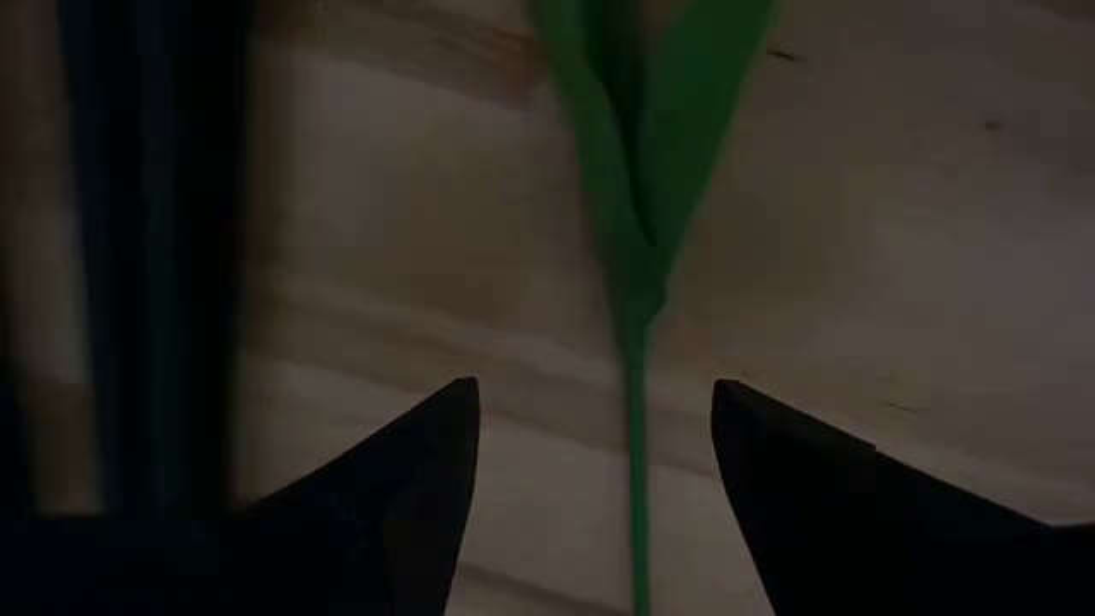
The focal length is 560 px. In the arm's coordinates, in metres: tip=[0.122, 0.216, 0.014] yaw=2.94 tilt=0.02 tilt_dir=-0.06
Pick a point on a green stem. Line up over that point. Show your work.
Green stem: pixel (635, 428)
Spot straight below the gripper: (596, 360)
Offset right in the picture ≈ 0.010 m
Offset up in the picture ≈ -0.018 m
Picture right, in the arm's axes = (cos(yaw), sin(yaw)) = (cos(2.94), sin(2.94)) = (-0.980, 0.200)
Picture up, in the arm's axes = (-sin(yaw), cos(yaw)) = (-0.200, -0.980)
Move = offset right × picture right + offset up × picture up = 0.010 × (-0.980, 0.200) + (-0.018) × (-0.200, -0.980) = (-0.006, 0.020) m
Goal = tip + move = (0.122, 0.216) + (-0.006, 0.020) = (0.116, 0.236) m
Length of the move = √((-0.006)² + 0.020²) = 0.021 m
Lined up to begin with (within 0.02 m)? 0.021 ≥ 0.02, so no
